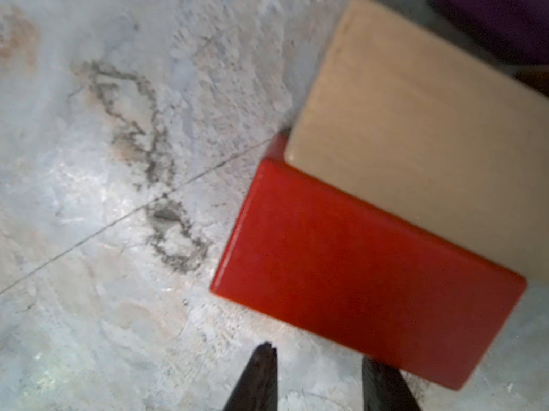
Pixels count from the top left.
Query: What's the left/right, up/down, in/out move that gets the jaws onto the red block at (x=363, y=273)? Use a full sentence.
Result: The fingertips will meet the red block at (x=363, y=273) after a gripper-frame move of 0.4 inches right, 1.4 inches up and 0.0 inches forward.
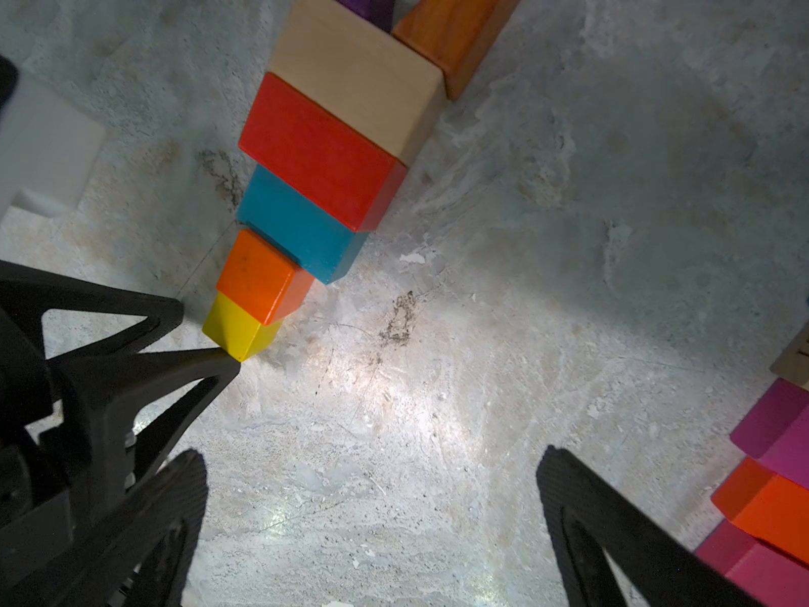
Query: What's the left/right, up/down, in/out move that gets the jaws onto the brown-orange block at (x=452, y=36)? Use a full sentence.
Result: The fingertips will meet the brown-orange block at (x=452, y=36) after a gripper-frame move of 1.1 inches right, 4.4 inches up and 3.1 inches forward.
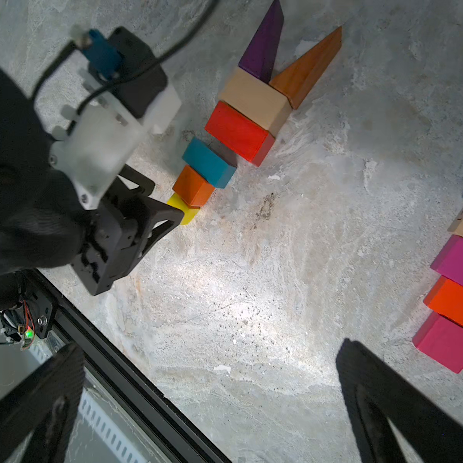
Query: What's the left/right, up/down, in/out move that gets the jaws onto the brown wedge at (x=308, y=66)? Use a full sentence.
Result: The fingertips will meet the brown wedge at (x=308, y=66) after a gripper-frame move of 3.3 inches right, 4.1 inches up and 7.6 inches forward.
